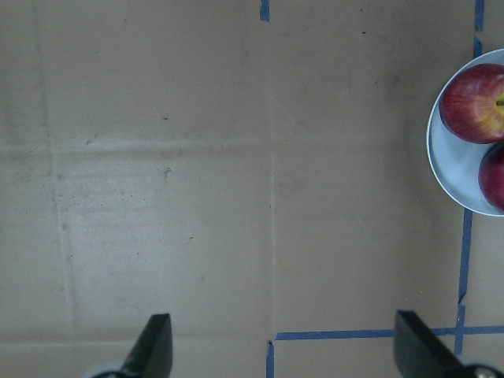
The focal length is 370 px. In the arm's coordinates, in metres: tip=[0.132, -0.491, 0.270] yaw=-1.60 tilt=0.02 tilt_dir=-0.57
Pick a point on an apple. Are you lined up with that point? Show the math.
Apple: pixel (471, 104)
Spot straight below the gripper: (263, 219)
Offset right in the image ≈ 0.196 m
Offset up in the image ≈ 0.118 m
Image right, in the arm's axes = (cos(yaw), sin(yaw)) = (cos(-1.60), sin(-1.60)) = (-0.029, -1.000)
Image up, in the arm's axes = (-sin(yaw), cos(yaw)) = (1.000, -0.029)
Move = offset right × image right + offset up × image up = 0.196 × (-0.029, -1.000) + 0.118 × (1.000, -0.029) = (0.112, -0.199) m
Goal = tip + move = (0.132, -0.491) + (0.112, -0.199) = (0.244, -0.690) m
Length of the move = √(0.112² + (-0.199)²) = 0.228 m
Lined up (within 0.02 m)? 0.228 ≥ 0.02, so no
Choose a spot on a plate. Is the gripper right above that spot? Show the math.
Plate: pixel (455, 157)
Spot straight below the gripper: (263, 219)
Offset right in the image ≈ 0.218 m
Offset up in the image ≈ 0.067 m
Image right, in the arm's axes = (cos(yaw), sin(yaw)) = (cos(-1.60), sin(-1.60)) = (-0.029, -1.000)
Image up, in the arm's axes = (-sin(yaw), cos(yaw)) = (1.000, -0.029)
Move = offset right × image right + offset up × image up = 0.218 × (-0.029, -1.000) + 0.067 × (1.000, -0.029) = (0.061, -0.220) m
Goal = tip + move = (0.132, -0.491) + (0.061, -0.220) = (0.193, -0.711) m
Length of the move = √(0.061² + (-0.220)²) = 0.228 m
Lined up (within 0.02 m)? 0.228 ≥ 0.02, so no
